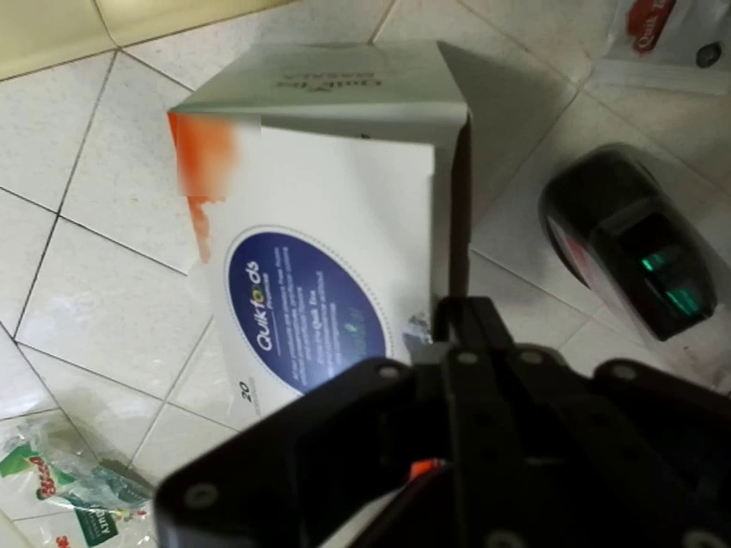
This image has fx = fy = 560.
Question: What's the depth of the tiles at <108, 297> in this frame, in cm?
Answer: 36.3 centimetres

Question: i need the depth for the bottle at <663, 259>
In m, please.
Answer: 0.243 metres

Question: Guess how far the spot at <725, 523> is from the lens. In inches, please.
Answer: 2.9 inches

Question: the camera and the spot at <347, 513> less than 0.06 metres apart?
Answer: no

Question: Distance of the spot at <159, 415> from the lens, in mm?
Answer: 418 millimetres

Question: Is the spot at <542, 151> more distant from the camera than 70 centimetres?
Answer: no

